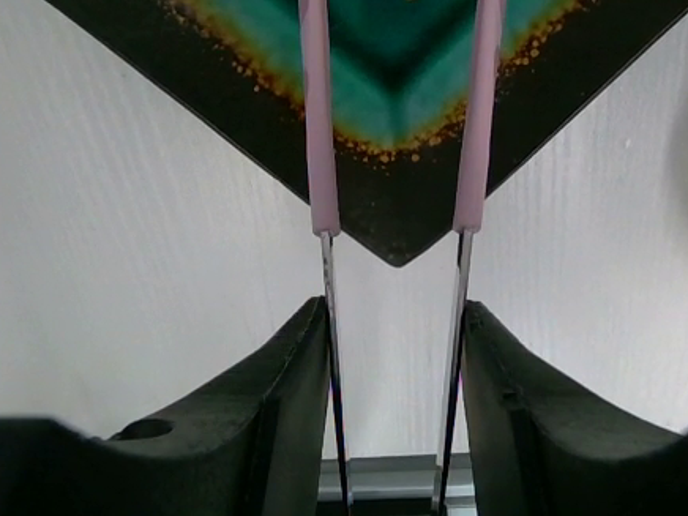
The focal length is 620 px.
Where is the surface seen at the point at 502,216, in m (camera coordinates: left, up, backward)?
(-0.061, 0.016, -0.232)

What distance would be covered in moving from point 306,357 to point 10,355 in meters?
0.23

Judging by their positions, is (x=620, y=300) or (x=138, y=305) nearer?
(x=620, y=300)

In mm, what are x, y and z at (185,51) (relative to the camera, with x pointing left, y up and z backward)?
(47, 61, -185)

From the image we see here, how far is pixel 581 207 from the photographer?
22.7 cm

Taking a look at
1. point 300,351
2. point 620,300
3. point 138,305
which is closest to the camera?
point 300,351

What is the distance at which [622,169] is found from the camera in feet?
0.71

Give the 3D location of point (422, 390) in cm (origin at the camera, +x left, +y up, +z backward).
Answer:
(-3.7, -6.1, -28.5)

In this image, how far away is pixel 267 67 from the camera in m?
0.19

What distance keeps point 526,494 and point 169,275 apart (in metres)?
0.21

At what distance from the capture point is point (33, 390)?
30.3cm

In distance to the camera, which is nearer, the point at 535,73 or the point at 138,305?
the point at 535,73

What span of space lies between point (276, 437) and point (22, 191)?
7.96 inches

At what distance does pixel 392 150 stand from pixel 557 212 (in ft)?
0.24

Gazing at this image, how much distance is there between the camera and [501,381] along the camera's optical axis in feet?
0.31

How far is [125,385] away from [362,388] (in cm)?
11.0

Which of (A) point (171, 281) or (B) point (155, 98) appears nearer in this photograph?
(B) point (155, 98)

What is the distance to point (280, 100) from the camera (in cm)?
19.3

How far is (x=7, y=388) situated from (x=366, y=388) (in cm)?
16.8

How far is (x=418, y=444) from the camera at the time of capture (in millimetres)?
305

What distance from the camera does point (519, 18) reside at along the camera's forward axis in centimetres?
17.8

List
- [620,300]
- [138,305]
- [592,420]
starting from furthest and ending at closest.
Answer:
1. [138,305]
2. [620,300]
3. [592,420]

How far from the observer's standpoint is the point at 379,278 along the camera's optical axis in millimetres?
253
